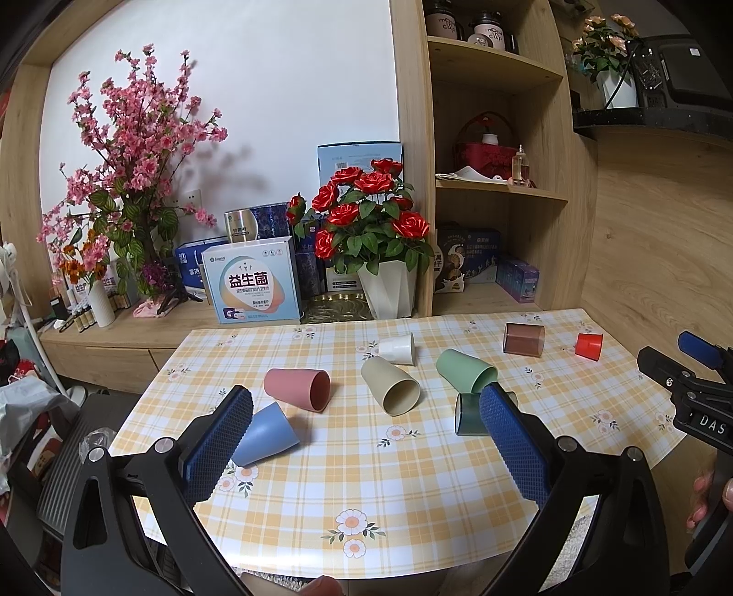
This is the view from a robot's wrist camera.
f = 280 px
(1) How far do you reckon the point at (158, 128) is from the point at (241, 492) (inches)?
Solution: 39.0 in.
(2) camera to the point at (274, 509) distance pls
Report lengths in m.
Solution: 0.286 m.
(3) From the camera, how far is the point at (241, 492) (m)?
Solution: 0.303 m.
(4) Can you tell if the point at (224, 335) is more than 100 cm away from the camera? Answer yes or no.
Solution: No.
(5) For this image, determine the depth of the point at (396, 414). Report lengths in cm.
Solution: 44.3 cm.
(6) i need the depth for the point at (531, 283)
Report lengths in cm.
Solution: 80.9 cm.
